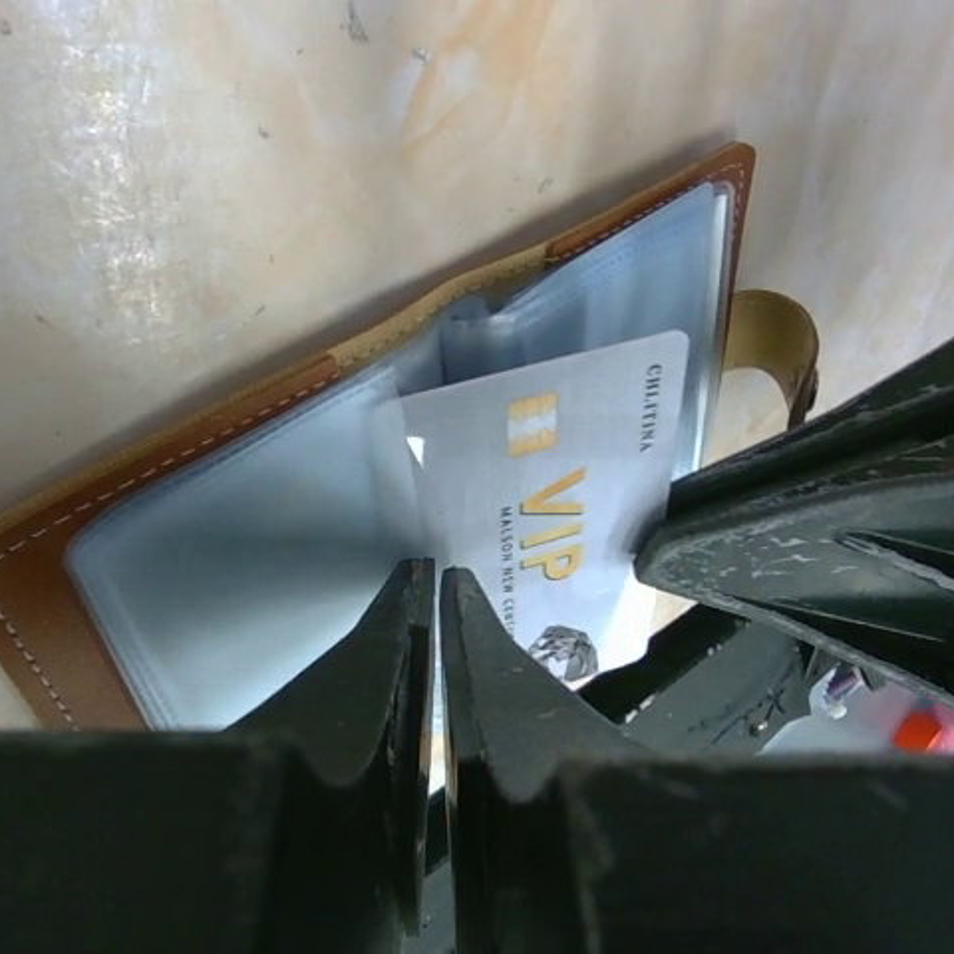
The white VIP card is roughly 4.7 cm across.
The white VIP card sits 14.7 cm from the camera.
